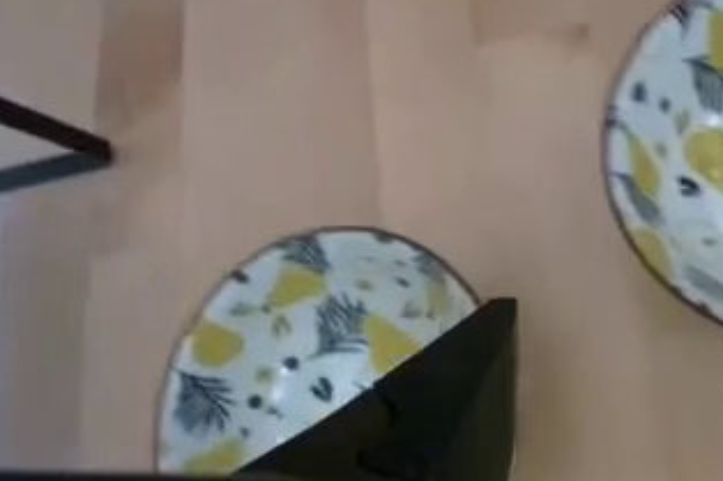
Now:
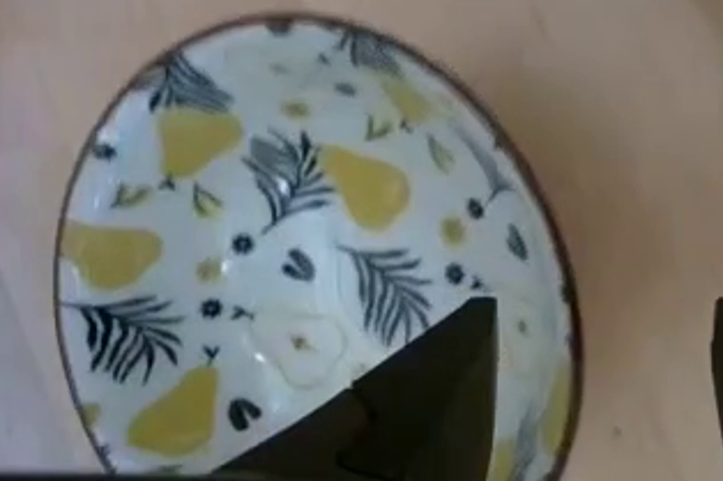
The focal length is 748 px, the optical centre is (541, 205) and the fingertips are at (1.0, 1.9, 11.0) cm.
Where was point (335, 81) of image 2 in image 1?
[398, 276]
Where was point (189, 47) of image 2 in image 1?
[322, 233]
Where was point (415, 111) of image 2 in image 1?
[440, 308]
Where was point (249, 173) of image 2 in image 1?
[316, 317]
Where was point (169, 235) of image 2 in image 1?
[250, 343]
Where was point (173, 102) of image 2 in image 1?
[297, 261]
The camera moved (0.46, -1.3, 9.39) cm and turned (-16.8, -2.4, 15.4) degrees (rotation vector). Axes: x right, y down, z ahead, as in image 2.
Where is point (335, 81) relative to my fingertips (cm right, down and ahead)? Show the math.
In image 1: (398, 276)
Lens distortion: small
With the camera's turn undone = (398, 276) rotated by (16.8, 2.4, -15.4) degrees = (423, 89)
Parallax in x = 423 - 335 = 88 px
Pixels from centre = 423 - 541 = -118 px
Depth = (focal length * move right - pixels from centre * move ahead) / parallax = (748 * 0.46 - (-118) * 9.39) / 88 = (344.08 - (-1108.02)) / 88 = 1452.1 / 88 = 16.5 cm
Right of the camera = (x - centre x) * depth / focal length = (335 - 541) * 16.5 / 748 = -4.5 cm
Down from the camera = (y - centre y) * depth / focal length = (81 - 205) * 16.5 / 748 = -2.7 cm
Offset = (right, down, depth) - fingertips = (-4.5, -2.7, 16.5) - (1.0, 1.9, 11.0) = (-5.5, -4.6, 5.5) cm
Between the fingers? no
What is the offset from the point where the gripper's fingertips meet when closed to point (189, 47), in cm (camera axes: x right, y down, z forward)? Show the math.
In image 1: (322, 233)
Lens distortion: small
With the camera's turn undone = (322, 233) rotated by (16.8, 2.4, -15.4) degrees = (337, 68)
Parallax in x = 337 - 189 = 148 px
Pixels from centre = 337 - 541 = -204 px
Depth = (focal length * move right - pixels from centre * move ahead) / parallax = (748 * 0.46 - (-204) * 9.39) / 148 = (344.08 - (-1915.56)) / 148 = 2259.64 / 148 = 15.3 cm
Right of the camera = (x - centre x) * depth / focal length = (189 - 541) * 15.3 / 748 = -7.2 cm
Down from the camera = (y - centre y) * depth / focal length = (47 - 205) * 15.3 / 748 = -3.2 cm
Offset = (right, down, depth) - fingertips = (-7.2, -3.2, 15.3) - (1.0, 1.9, 11.0) = (-8.2, -5.1, 4.3) cm
Between the fingers? no
